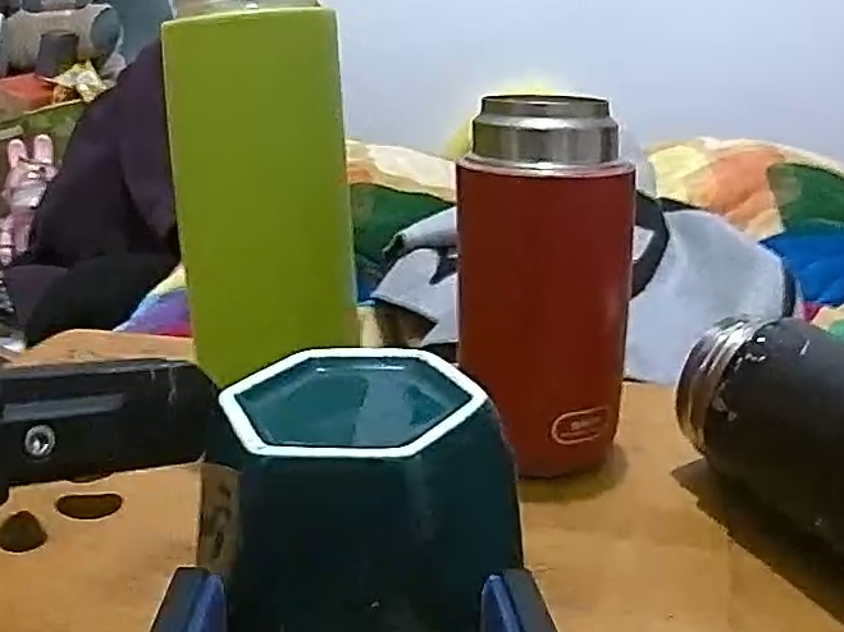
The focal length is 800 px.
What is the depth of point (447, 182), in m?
0.93
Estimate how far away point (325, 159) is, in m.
0.26
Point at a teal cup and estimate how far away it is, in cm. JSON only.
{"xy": [357, 517], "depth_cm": 11.5}
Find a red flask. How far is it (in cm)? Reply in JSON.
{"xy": [542, 182], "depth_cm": 22.7}
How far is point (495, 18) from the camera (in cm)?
157.9
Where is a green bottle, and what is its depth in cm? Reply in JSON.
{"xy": [250, 42], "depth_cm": 23.3}
